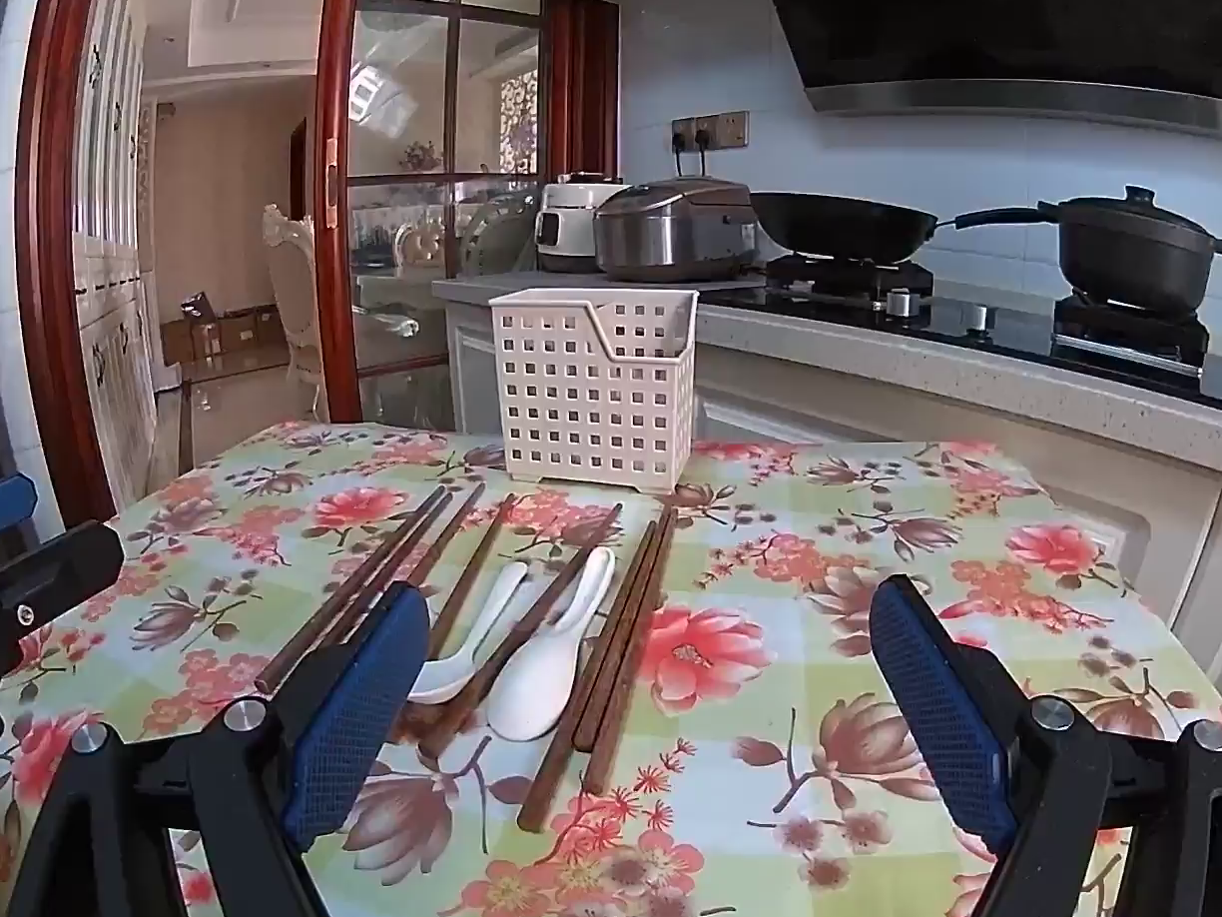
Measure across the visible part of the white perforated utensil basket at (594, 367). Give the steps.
Physical size ≈ 16.0 cm
Edge pixels: (587, 480), (593, 289)
Apparent size = sqrt((593 - 587)^2 + (480 - 289)^2) = 191 px
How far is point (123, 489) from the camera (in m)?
1.525
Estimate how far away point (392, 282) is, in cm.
148.4
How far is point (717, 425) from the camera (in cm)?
83.0
